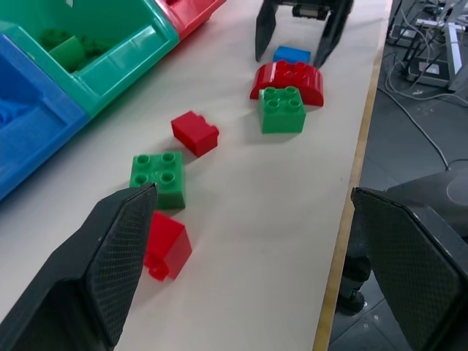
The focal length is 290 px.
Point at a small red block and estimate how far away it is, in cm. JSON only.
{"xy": [192, 131], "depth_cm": 21.7}
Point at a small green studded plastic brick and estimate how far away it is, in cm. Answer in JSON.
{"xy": [163, 170], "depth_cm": 18.7}
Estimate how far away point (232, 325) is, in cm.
14.3
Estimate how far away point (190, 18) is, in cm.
29.4
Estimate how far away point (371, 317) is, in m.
0.826
